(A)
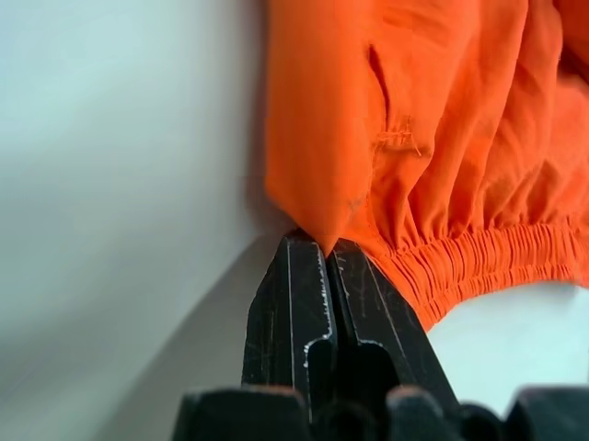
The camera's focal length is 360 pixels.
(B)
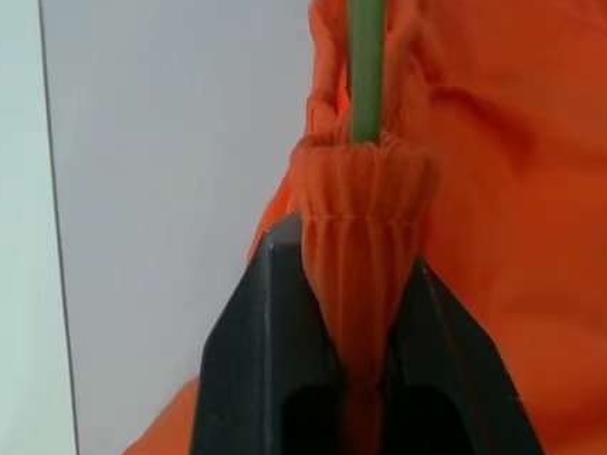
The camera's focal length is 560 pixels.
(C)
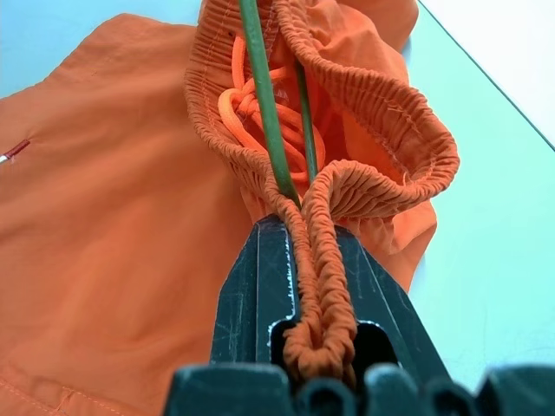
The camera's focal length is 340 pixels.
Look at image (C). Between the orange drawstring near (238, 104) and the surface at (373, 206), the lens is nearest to the surface at (373, 206).
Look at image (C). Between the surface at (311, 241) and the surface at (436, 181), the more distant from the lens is the surface at (436, 181).
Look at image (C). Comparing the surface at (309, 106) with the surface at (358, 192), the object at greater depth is the surface at (309, 106).
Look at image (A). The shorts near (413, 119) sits 10 cm from the camera.
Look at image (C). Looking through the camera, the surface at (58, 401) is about 12 cm away.
